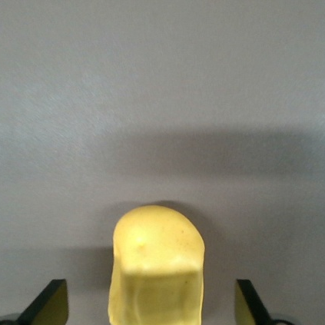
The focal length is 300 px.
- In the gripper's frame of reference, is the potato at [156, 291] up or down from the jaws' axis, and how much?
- 0.3 inches up.
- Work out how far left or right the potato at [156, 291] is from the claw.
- 0.1 inches to the right.
